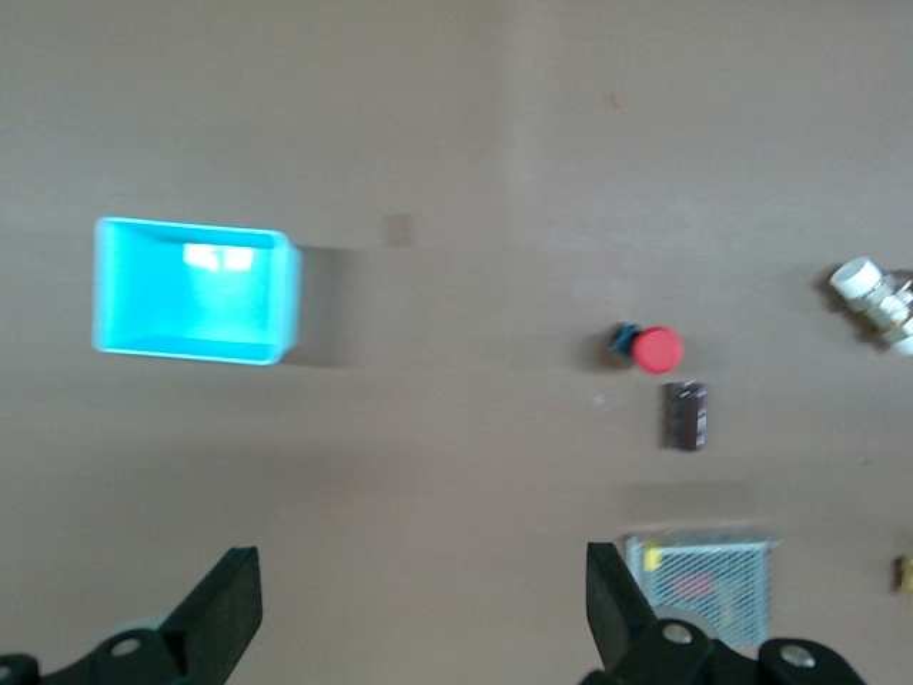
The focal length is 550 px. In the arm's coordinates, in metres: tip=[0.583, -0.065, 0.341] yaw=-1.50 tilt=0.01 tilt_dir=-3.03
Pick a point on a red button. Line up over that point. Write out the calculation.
Red button: at (658, 350)
Going straight down, the gripper lands at: (450, 379)
Gap right in the image ≈ 0.168 m
Gap up in the image ≈ 0.031 m
Image right, in the arm's axes = (cos(yaw), sin(yaw)) = (cos(-1.50), sin(-1.50)) = (0.071, -0.997)
Image up, in the arm's axes = (-sin(yaw), cos(yaw)) = (0.997, 0.071)
Move = gap right × image right + gap up × image up = 0.168 × (0.071, -0.997) + 0.031 × (0.997, 0.071) = (0.043, -0.165) m
Target = tip + move = (0.583, -0.065) + (0.043, -0.165) = (0.626, -0.230) m
Distance to move = √(0.043² + (-0.165)²) = 0.171 m
Lined up already (within 0.02 m)? 0.171 ≥ 0.02, so no
